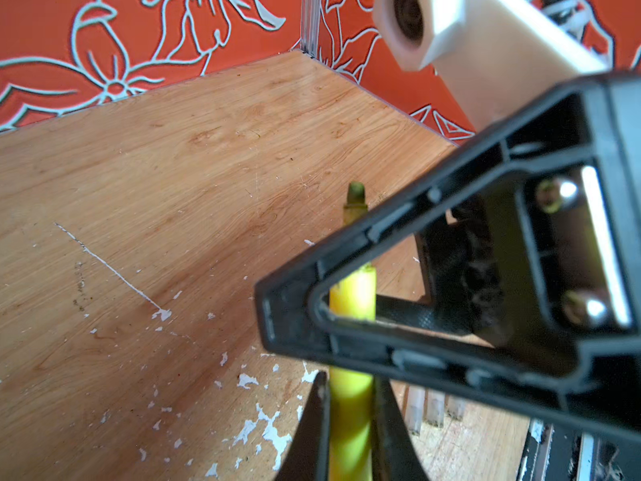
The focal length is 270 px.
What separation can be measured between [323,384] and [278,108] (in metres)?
0.524

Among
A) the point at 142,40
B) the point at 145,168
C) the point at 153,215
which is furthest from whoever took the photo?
the point at 142,40

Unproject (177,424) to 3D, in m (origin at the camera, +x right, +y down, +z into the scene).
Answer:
(-0.118, 0.143, 0.244)

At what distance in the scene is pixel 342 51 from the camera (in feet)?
2.226

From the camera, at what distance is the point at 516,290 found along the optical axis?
59mm

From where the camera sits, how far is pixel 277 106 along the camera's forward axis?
0.522m

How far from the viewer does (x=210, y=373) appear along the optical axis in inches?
10.45

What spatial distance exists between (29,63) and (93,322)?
0.380 m

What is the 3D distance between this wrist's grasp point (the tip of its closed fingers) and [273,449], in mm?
190

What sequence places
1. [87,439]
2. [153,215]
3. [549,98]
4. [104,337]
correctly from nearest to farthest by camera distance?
[549,98]
[87,439]
[104,337]
[153,215]

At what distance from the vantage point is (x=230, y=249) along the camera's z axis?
340mm

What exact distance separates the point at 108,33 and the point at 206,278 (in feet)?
1.373

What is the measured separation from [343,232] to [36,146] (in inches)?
20.75

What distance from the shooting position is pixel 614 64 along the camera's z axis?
1.207 ft

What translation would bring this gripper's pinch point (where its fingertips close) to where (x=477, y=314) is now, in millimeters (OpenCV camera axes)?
(56, -19, 11)

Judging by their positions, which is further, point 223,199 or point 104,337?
point 223,199

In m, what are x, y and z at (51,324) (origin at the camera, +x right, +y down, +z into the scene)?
(-0.248, 0.072, 0.280)

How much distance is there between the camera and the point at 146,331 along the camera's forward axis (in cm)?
28.2

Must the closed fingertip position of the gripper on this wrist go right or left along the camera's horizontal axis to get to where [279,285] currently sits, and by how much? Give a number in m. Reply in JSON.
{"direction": "left", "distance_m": 0.018}

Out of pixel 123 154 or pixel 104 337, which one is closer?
pixel 104 337

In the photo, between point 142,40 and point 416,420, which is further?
point 142,40

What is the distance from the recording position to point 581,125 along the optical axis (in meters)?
0.047

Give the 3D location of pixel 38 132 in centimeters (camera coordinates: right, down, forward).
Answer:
(-39.2, -14.2, 41.5)

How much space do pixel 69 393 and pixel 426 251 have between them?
310 millimetres

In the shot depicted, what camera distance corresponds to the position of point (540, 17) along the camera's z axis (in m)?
0.070

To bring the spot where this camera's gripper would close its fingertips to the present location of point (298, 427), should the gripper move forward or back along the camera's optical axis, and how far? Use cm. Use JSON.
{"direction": "back", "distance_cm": 2.6}

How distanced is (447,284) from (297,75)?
61.7cm
